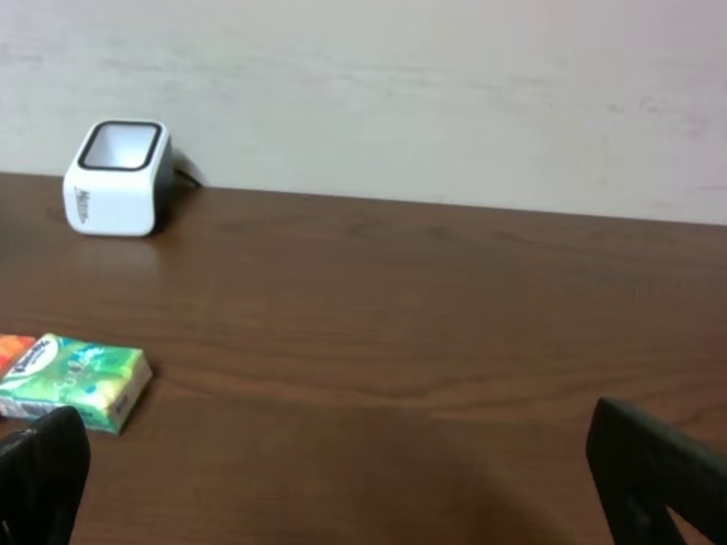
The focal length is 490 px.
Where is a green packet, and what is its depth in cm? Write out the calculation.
Pixel: (85, 376)
Edges: (9, 372), (140, 392)
Apparent span = √((140 - 9)² + (392 - 372)²) = 133 px
Physical span ≈ 7.5 cm
Depth = focal length · physical span / apparent span = 490 · 7.5 / 133 = 27.6 cm
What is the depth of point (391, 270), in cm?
46.3
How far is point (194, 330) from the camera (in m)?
0.374
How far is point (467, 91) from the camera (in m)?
0.523
